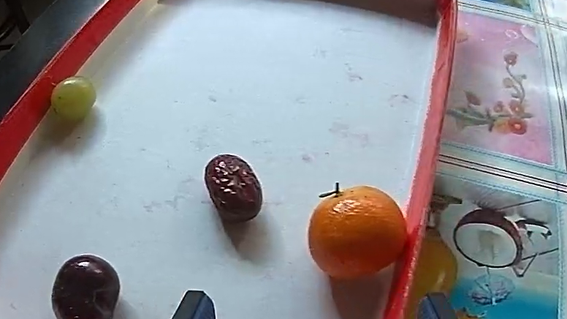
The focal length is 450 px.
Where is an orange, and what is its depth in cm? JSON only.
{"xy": [355, 225], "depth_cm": 15.6}
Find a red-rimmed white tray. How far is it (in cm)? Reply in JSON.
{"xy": [302, 60], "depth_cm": 25.1}
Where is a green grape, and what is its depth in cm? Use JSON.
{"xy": [74, 96], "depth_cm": 21.2}
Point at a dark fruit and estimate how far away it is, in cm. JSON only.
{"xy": [87, 288], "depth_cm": 14.9}
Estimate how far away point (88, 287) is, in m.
0.149
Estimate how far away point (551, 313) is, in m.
0.172
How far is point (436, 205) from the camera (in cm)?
20.2
